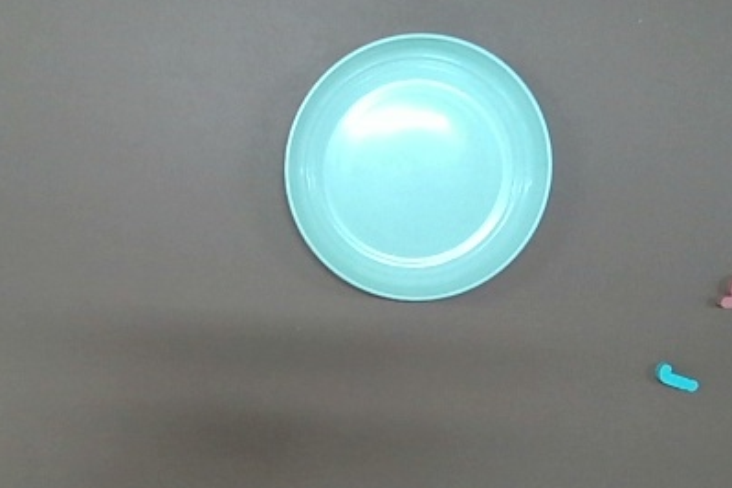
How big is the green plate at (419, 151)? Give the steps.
Real size ≈ 19.7 cm
Edges: (323, 262), (512, 73)
Size in pixels = √((512 − 323)² + (262 − 73)²) = 267 px
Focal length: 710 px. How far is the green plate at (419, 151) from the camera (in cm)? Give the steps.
Depth = focal length × real size ÷ size in pixels = 710 × 19.7 ÷ 267 = 52.4 cm
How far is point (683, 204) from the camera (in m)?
0.547
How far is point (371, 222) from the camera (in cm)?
54.9
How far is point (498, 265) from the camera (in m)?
0.537
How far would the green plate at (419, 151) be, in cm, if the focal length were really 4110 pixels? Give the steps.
Depth = focal length × real size ÷ size in pixels = 4110 × 19.7 ÷ 267 = 303.2 cm
